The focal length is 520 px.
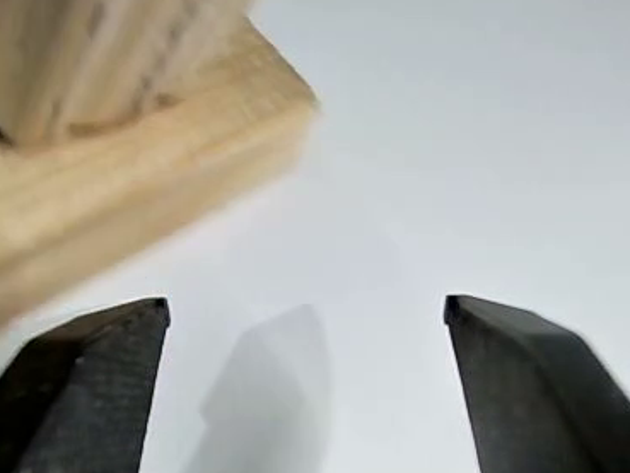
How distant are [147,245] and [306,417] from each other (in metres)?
0.06

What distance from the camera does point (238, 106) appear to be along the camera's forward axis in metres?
0.13

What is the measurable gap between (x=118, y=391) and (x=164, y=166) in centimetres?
5.2

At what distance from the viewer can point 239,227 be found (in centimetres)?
13.7

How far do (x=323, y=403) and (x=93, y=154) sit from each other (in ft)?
0.24

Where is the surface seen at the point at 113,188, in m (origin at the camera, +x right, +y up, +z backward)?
(-0.040, 0.009, -0.107)

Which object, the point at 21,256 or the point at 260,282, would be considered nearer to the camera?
the point at 21,256

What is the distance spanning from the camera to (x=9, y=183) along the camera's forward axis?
0.321 ft

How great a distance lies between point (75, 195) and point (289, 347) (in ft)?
0.18

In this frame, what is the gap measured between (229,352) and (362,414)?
3.5cm

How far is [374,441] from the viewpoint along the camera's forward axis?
11.6cm

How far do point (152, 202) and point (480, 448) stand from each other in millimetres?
83

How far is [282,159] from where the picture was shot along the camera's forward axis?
147 mm

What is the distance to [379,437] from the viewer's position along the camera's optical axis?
0.385 feet

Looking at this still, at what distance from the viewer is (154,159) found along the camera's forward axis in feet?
0.38

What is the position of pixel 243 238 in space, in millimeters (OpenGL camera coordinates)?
(-19, -1, -136)

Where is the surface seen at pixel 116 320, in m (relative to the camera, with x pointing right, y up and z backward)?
(-0.031, -0.013, -0.082)

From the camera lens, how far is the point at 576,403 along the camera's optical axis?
0.06m

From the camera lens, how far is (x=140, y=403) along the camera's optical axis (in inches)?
3.52
